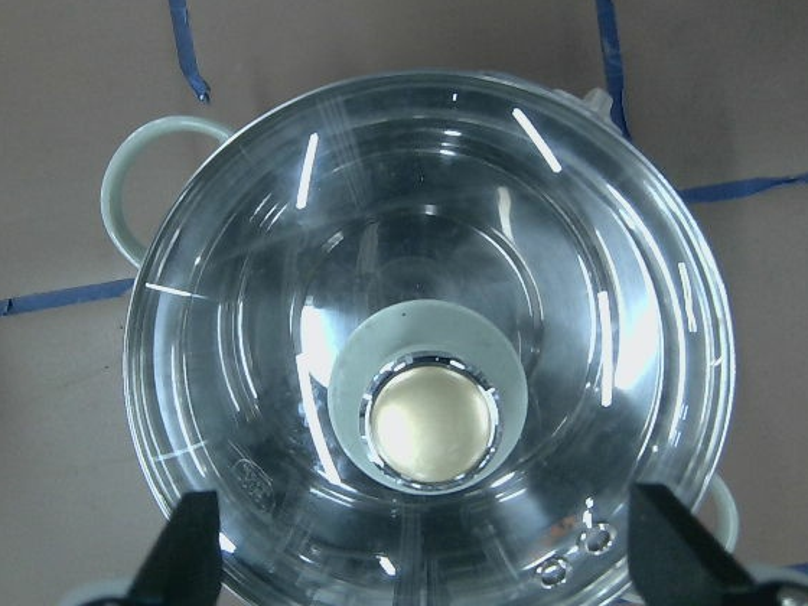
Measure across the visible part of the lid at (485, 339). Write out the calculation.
True size ≈ 23.7 cm
Opposite edges: (126, 339), (730, 339)
Size in the image = 730 - 126 = 604 px
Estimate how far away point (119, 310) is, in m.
0.408
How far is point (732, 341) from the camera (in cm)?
25.5
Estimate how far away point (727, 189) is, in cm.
38.6
